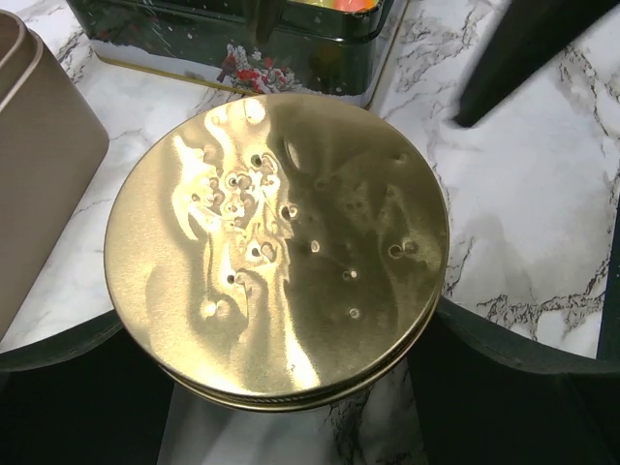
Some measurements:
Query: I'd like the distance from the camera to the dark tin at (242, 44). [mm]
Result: It's about 180 mm away.
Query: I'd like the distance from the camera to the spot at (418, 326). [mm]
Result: Its depth is about 82 mm.
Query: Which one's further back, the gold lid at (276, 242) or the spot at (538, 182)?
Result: That would be the spot at (538, 182).
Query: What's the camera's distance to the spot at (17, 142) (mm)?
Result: It's roughly 141 mm from the lens.
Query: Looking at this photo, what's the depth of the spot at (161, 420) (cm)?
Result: Close to 11.5 cm.
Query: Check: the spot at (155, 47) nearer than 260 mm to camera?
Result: yes
